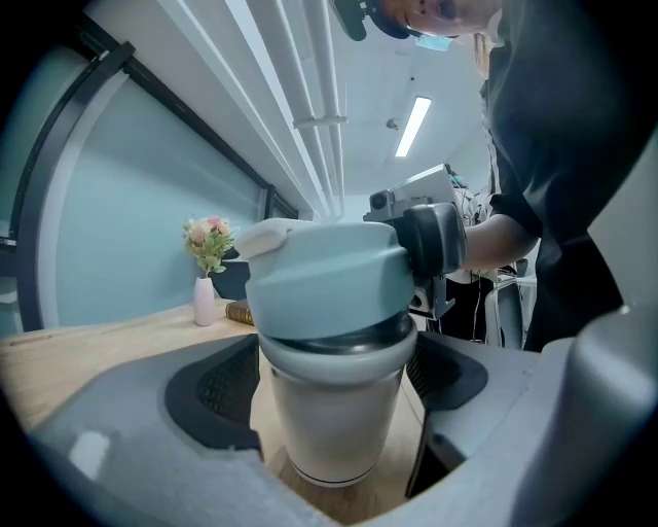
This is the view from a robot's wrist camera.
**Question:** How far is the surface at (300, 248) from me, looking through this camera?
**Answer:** 0.05 meters

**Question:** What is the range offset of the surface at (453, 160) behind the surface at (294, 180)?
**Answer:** 1.12 meters

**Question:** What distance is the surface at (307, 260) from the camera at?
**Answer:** 0.05 meters

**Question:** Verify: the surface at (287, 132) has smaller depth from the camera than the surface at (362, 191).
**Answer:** Yes

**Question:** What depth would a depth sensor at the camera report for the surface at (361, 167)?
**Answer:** 3.36 meters

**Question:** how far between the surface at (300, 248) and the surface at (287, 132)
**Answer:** 1.54 meters

